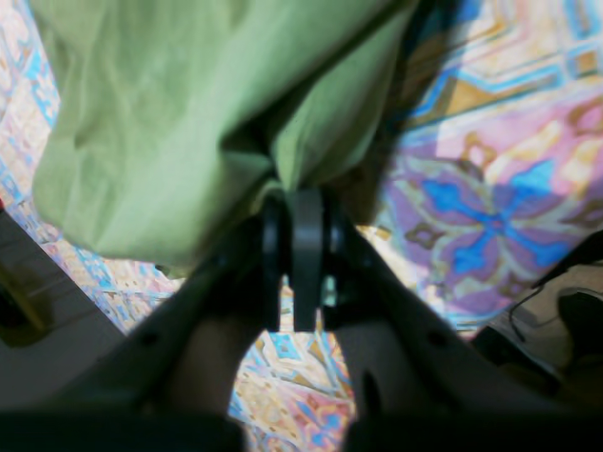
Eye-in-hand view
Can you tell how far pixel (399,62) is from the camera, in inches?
It's about 5.5 inches away.
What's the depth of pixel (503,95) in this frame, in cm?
Pixel (503,95) sits about 12.2 centimeters away.
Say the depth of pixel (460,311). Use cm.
Roughly 17.1 centimeters from the viewpoint.
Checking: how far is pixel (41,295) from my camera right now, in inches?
The depth is 86.6 inches.
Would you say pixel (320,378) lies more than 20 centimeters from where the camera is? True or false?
true
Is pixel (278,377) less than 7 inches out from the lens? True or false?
false
